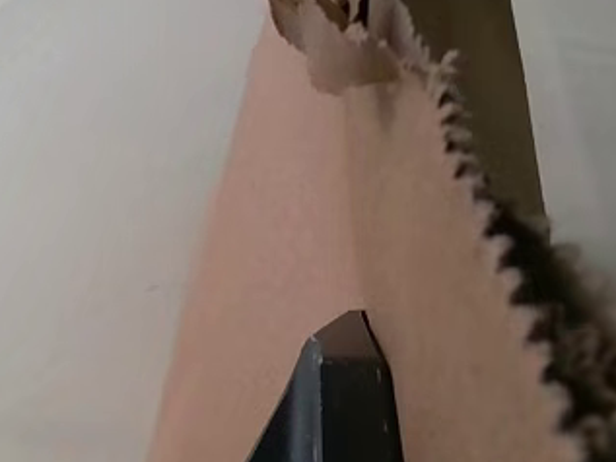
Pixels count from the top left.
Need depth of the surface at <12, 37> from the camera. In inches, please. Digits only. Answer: 13.2
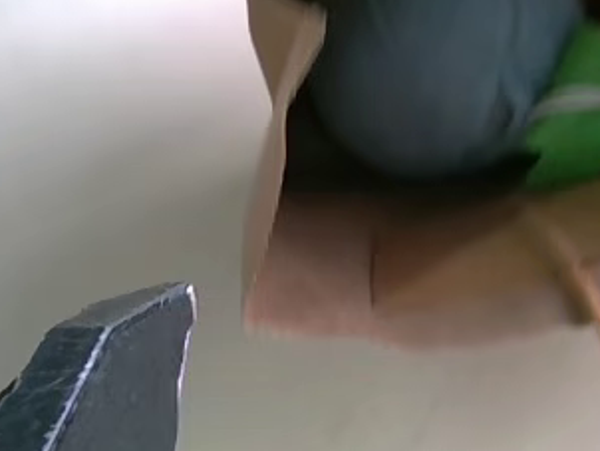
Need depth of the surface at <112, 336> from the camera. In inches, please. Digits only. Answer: 3.1
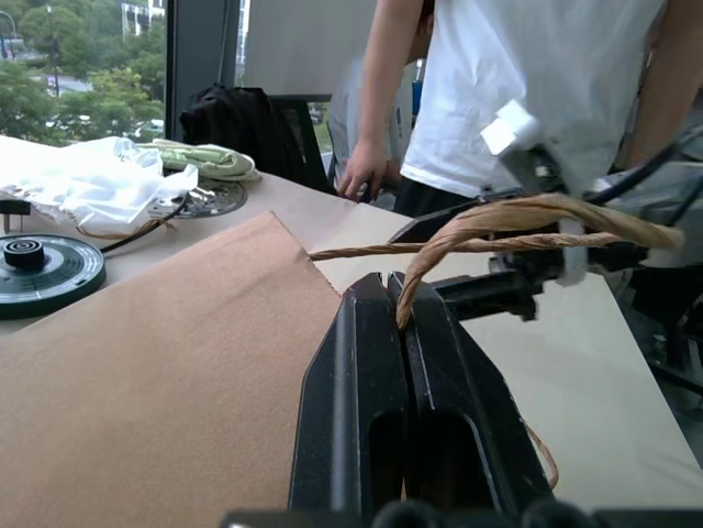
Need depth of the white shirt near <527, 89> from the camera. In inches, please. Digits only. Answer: 27.7
